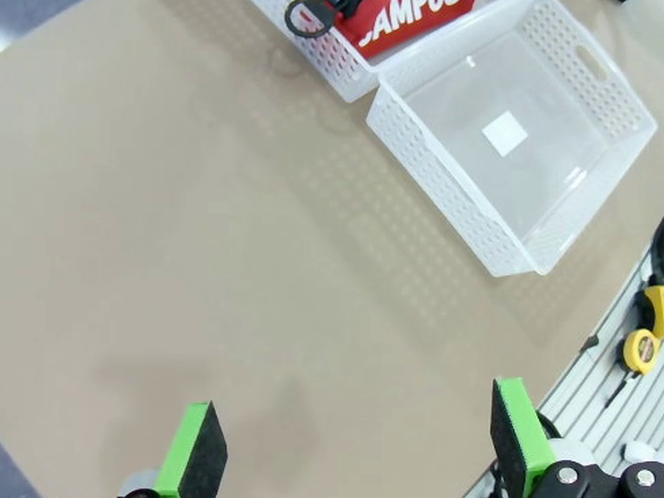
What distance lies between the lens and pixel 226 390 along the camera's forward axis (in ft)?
1.195

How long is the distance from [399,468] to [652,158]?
52.1cm

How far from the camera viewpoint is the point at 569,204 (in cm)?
46.4

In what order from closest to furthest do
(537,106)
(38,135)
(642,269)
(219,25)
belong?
(38,135) < (219,25) < (537,106) < (642,269)

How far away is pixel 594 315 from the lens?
47.1 centimetres

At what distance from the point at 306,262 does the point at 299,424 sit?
0.132 m

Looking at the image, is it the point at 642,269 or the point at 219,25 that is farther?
the point at 642,269

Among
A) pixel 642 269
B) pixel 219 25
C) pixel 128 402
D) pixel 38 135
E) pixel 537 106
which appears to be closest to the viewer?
pixel 128 402

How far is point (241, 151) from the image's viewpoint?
415 mm

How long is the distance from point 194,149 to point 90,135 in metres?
0.095

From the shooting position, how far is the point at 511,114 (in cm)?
50.3

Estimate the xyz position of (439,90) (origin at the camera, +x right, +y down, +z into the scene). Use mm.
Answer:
(111, -164, 483)

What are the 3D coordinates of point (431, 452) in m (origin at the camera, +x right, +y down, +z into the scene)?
(0.086, 0.174, 0.392)

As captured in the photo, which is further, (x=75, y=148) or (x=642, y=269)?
(x=642, y=269)

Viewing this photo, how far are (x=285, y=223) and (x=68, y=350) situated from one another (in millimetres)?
206

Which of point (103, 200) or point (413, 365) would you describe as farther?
point (413, 365)

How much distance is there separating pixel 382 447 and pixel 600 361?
41.8 centimetres

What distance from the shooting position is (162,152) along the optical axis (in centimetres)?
39.7

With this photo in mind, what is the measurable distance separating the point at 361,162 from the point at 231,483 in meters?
0.297

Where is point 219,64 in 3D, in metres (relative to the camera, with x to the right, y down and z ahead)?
(-0.104, -0.173, 0.431)

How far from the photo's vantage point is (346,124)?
1.472ft

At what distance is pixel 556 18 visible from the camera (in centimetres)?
49.0

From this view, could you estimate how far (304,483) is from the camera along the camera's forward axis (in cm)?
36.1
